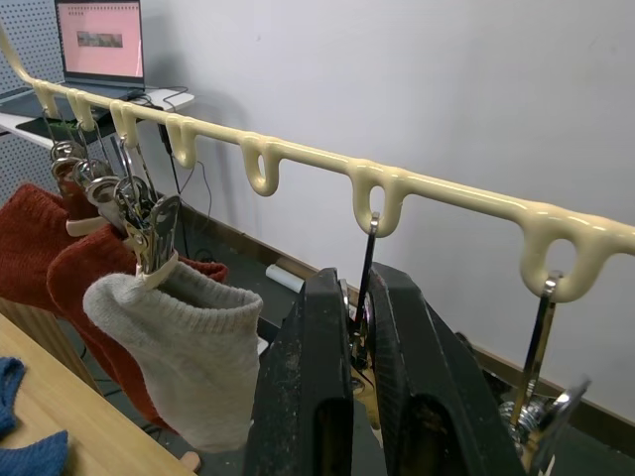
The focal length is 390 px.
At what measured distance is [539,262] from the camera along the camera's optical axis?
3.73 inches

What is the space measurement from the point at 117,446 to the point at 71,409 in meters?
0.060

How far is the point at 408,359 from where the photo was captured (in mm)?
64

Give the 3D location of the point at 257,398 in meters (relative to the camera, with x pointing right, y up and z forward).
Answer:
(-0.010, -0.027, 0.064)

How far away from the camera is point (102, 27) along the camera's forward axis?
1.112 meters

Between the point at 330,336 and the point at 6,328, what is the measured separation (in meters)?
0.462

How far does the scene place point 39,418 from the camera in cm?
30.6

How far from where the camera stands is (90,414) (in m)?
0.310

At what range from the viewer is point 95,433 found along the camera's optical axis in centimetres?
29.5

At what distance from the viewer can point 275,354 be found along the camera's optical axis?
7.0 cm

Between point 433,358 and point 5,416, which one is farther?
point 5,416

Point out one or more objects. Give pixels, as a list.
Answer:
- metal clip (365,269)

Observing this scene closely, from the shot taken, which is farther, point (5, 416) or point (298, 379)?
point (5, 416)

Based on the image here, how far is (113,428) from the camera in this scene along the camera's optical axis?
0.300 meters

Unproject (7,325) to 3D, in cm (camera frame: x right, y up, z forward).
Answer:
(-32.3, -9.4, 39.6)

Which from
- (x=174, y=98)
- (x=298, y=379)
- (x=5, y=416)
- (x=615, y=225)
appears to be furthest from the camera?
(x=174, y=98)
